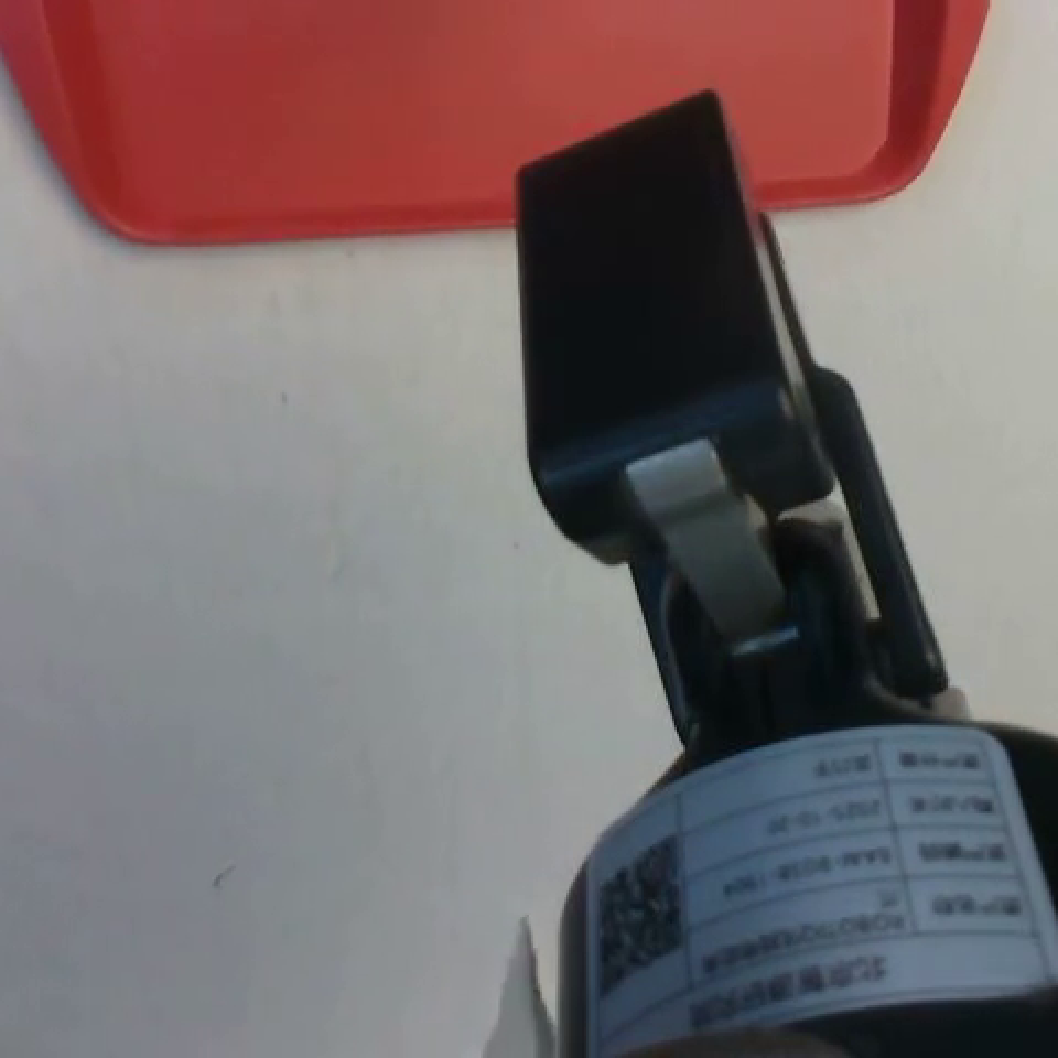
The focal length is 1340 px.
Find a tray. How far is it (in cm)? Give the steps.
Location: (446, 111)
Endpoints: (34, 122), (946, 122)
Size in the image = 946 - 34 = 912 px
Physical size ≈ 36.5 cm
Depth = focal length · physical size / size in the image = 1340 · 36.5 / 912 = 53.6 cm
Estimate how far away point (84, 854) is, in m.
0.65
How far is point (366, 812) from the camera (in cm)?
66.5
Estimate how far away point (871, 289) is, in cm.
60.8
